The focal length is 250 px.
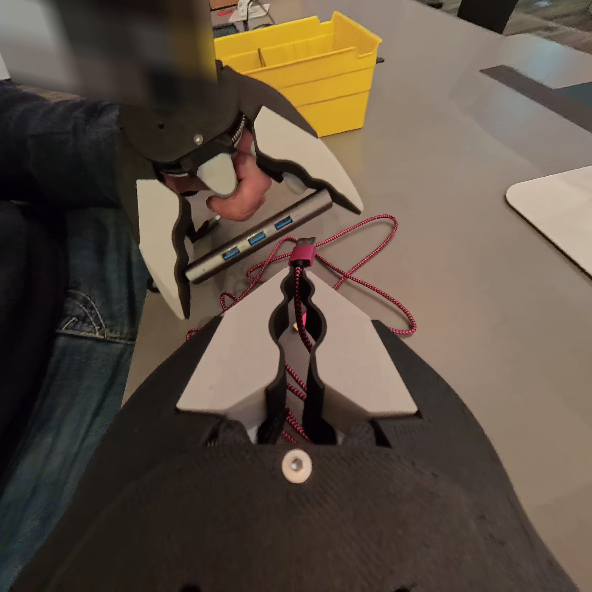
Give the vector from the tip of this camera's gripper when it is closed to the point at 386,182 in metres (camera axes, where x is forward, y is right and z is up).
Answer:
(0.170, 0.117, 0.133)

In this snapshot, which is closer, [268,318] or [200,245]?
[268,318]

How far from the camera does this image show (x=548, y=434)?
0.527ft

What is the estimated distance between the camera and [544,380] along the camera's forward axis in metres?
0.178

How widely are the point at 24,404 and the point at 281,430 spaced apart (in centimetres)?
22.4

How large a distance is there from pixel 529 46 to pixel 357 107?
45.7 centimetres

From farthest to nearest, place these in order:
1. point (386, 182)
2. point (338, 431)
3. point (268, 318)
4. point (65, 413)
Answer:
1. point (386, 182)
2. point (65, 413)
3. point (268, 318)
4. point (338, 431)

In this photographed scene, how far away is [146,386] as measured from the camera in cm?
6.9

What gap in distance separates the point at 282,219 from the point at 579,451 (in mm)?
237

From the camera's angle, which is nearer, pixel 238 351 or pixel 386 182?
pixel 238 351

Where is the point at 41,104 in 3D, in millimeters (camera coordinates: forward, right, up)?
(244, -250, 189)

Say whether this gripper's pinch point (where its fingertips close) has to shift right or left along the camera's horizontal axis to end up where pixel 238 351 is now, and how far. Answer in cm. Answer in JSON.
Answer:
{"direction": "left", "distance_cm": 1.9}

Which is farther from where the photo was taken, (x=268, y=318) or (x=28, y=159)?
(x=28, y=159)

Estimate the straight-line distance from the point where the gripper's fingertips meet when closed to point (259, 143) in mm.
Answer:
89

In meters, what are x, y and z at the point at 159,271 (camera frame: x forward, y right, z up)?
(0.163, -0.090, 0.016)

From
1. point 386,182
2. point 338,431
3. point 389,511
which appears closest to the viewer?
point 389,511

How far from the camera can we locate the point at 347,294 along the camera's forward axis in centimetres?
23.8

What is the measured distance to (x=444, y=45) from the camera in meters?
0.562

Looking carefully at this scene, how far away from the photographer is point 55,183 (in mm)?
263

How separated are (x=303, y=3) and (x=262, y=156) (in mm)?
1413

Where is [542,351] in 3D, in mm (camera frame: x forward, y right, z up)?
(189, 187, -42)

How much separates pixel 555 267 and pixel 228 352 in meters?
0.299

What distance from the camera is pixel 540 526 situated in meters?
0.139

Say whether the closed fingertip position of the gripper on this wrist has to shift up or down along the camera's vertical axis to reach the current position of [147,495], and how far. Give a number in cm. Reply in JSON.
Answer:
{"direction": "down", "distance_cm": 5.1}

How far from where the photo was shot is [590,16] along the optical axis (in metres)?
2.356

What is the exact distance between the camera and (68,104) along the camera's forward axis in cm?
24.3

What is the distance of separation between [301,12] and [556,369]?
137.5cm
